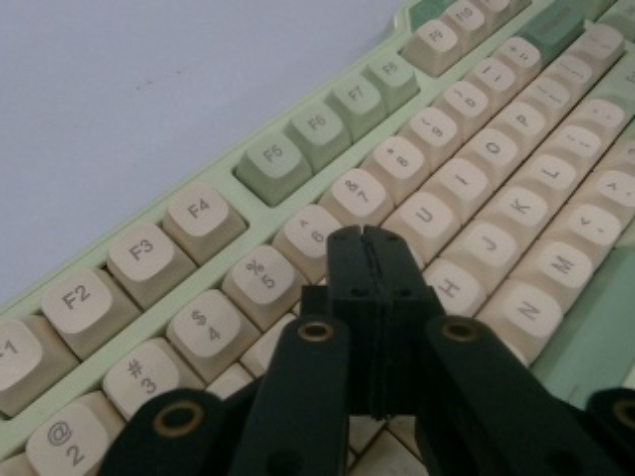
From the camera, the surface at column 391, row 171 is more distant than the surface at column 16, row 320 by 32 millimetres.
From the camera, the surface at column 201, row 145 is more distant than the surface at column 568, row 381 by 79 millimetres.
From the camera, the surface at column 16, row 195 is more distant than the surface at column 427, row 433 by 98 millimetres.
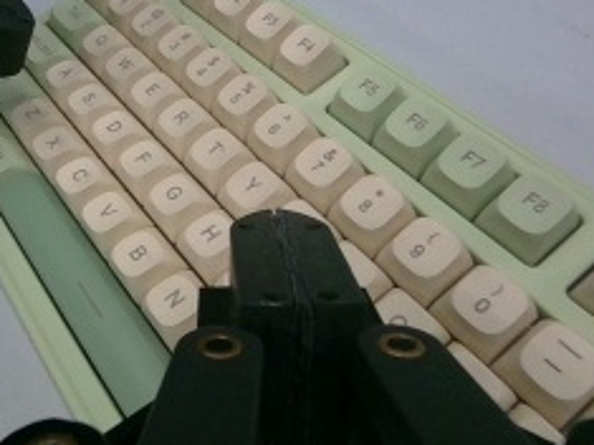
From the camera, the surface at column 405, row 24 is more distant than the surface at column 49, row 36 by 32 millimetres.
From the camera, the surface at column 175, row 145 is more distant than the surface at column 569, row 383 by 51 millimetres.
